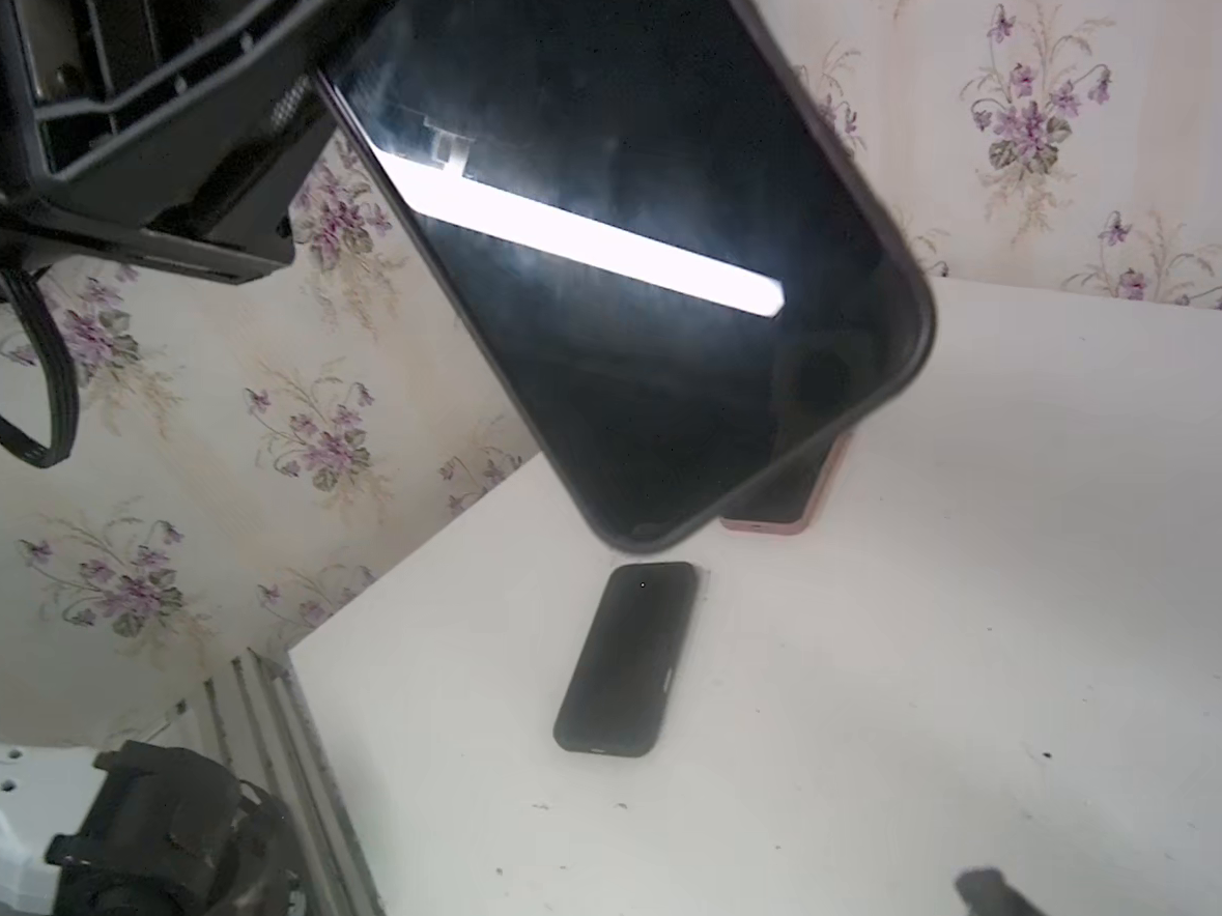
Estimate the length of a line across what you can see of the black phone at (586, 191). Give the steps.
True span: about 7.5 cm
Edge pixels: (440, 283), (787, 66)
Span in the image = sqrt((787 - 440)^2 + (283 - 66)^2) = 409 px
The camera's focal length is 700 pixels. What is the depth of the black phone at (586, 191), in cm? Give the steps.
Distance = focal length * true span / span in the image = 700 * 7.5 / 409 = 12.8 cm
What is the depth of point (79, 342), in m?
0.560
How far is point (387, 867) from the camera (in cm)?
45.7
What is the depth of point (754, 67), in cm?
12.2
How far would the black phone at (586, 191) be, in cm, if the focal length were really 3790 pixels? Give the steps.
Distance = focal length * true span / span in the image = 3790 * 7.5 / 409 = 69.5 cm
